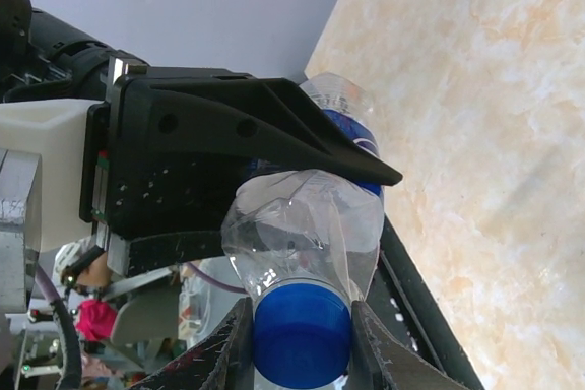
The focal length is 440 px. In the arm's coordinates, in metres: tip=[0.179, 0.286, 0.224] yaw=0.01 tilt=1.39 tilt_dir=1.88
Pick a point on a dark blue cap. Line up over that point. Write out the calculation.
Dark blue cap: at (302, 340)
Where the gripper would land: (306, 307)
Error right in the image ≈ 0.015 m
Error up in the image ≈ -0.013 m
Image right, in the arm's axes = (cos(yaw), sin(yaw)) = (cos(0.01), sin(0.01)) = (1.000, 0.010)
Image up, in the arm's axes = (-sin(yaw), cos(yaw)) = (-0.010, 1.000)
Move = error right · image right + error up · image up = 0.015 · (1.000, 0.010) + (-0.013) · (-0.010, 1.000) = (0.015, -0.013) m
Target = tip + move = (0.179, 0.286) + (0.015, -0.013) = (0.194, 0.273) m
Distance to move = √(0.015² + (-0.013)²) = 0.01985 m
Already lined up (within 0.02 m)? 0.01985 < 0.02, so yes
